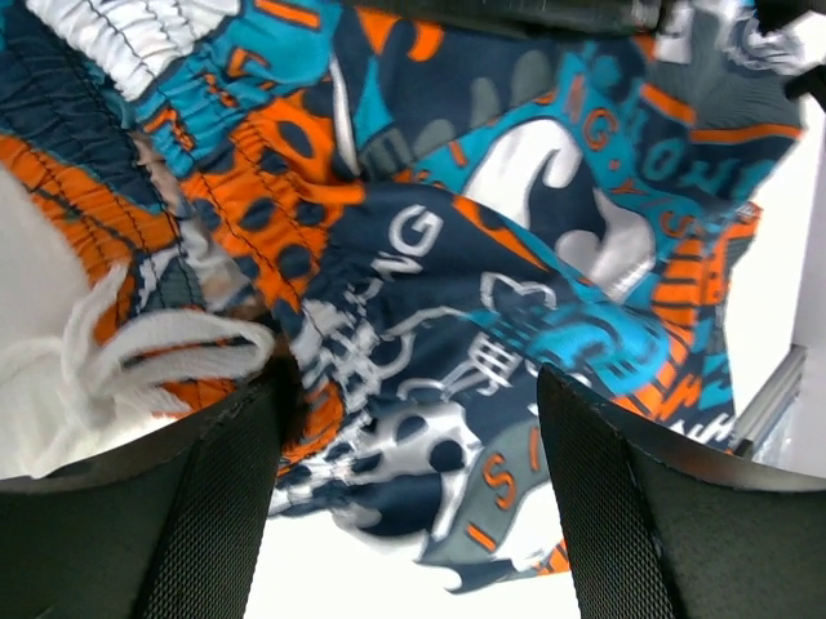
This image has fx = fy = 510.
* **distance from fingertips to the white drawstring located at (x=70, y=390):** 8.4 centimetres
